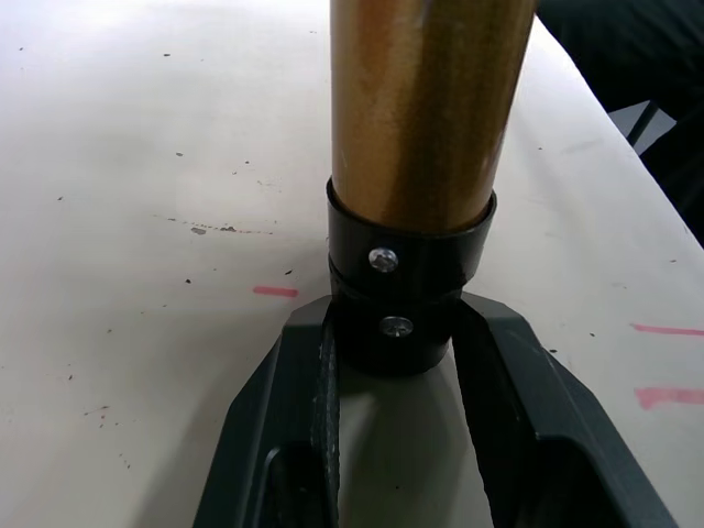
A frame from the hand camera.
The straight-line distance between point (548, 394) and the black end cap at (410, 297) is 2.7 cm.
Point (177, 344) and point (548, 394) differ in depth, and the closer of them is point (548, 394).
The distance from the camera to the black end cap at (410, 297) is 7.9 cm.
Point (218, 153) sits 15.1 cm from the camera.
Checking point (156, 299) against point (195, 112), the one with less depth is point (156, 299).
